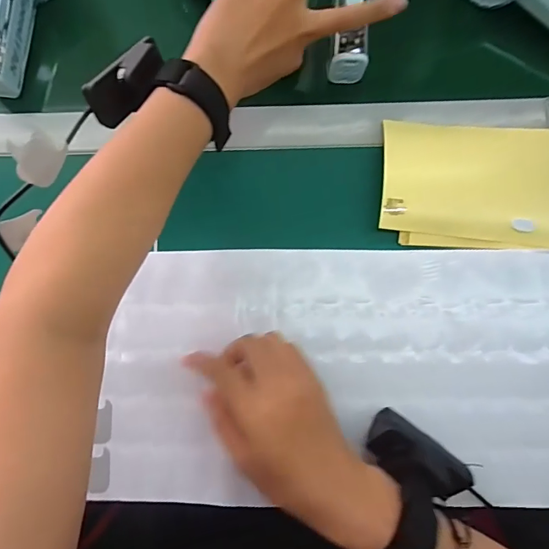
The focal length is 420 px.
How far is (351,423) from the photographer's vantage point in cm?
32.7

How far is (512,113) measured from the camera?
1.276ft

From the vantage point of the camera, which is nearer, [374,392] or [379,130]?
[374,392]

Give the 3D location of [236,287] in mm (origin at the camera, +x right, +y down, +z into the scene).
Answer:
(-32, 11, 343)

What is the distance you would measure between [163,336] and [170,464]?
0.10 metres

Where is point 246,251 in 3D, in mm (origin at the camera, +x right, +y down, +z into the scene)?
(-24, -19, 343)

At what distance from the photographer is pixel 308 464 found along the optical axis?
0.27m

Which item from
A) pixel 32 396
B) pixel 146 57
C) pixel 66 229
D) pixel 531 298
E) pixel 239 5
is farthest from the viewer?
pixel 531 298

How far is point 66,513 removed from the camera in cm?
18.3

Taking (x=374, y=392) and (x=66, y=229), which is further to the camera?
(x=374, y=392)

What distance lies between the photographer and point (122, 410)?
1.084ft

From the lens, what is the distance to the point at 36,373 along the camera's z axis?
0.19 meters

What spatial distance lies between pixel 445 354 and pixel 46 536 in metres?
0.29

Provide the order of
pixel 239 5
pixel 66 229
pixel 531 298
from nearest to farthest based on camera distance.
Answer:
pixel 66 229 → pixel 239 5 → pixel 531 298

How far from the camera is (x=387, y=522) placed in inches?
10.46

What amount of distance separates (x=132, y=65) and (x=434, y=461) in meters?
0.34

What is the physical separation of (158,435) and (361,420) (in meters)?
0.16

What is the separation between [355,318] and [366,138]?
0.529ft

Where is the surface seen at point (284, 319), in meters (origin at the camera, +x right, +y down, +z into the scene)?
(0.007, 0.037, 0.340)

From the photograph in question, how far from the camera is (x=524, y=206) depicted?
15.11 inches

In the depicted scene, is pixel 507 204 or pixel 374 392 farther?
pixel 507 204

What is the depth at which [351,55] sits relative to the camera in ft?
1.18

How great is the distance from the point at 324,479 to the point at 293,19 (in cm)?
33.2
